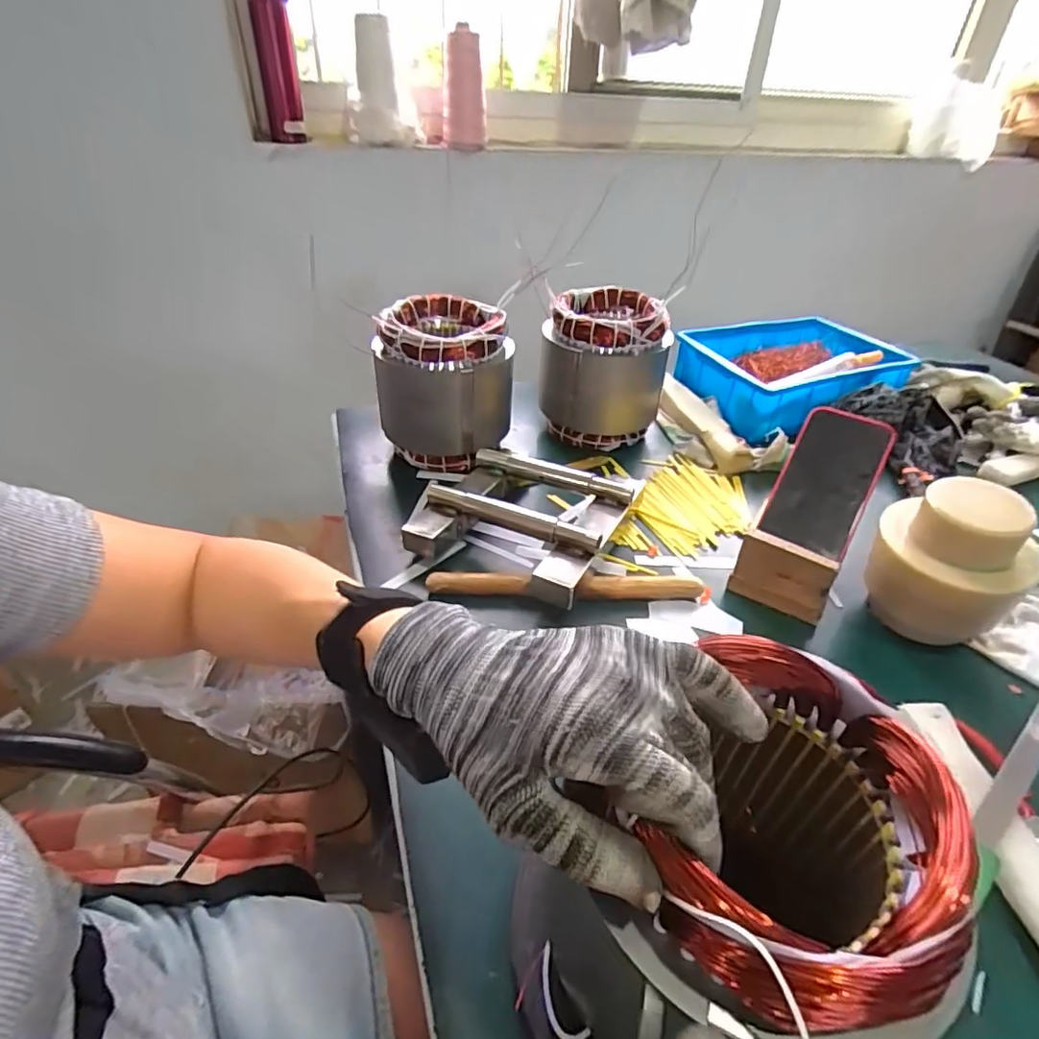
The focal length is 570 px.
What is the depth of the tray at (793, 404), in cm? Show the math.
Edge pixels: (685, 386), (918, 358)
True size ≈ 34.1 cm
Size in pixels = √((918 - 685)² + (386 - 358)²) = 235 px
Distance = focal length × true size / size in pixels = 570 × 34.1 / 235 = 82.7 cm
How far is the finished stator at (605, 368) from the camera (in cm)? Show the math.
Edge pixels: (605, 286), (605, 450)
True size ≈ 21.1 cm
Size in pixels = 450 - 286 = 164 px
Distance = focal length × true size / size in pixels = 570 × 21.1 / 164 = 73.3 cm
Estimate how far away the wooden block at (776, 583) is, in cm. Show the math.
Edge pixels: (736, 561), (828, 598)
True size ≈ 8.8 cm
Size in pixels = √((828 - 736)² + (598 - 561)²) = 99 px
Distance = focal length × true size / size in pixels = 570 × 8.8 / 99 = 50.7 cm
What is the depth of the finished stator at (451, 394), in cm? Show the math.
Edge pixels: (442, 293), (442, 472)
True size ≈ 21.1 cm
Size in pixels = 472 - 293 = 179 px
Distance = focal length × true size / size in pixels = 570 × 21.1 / 179 = 67.2 cm
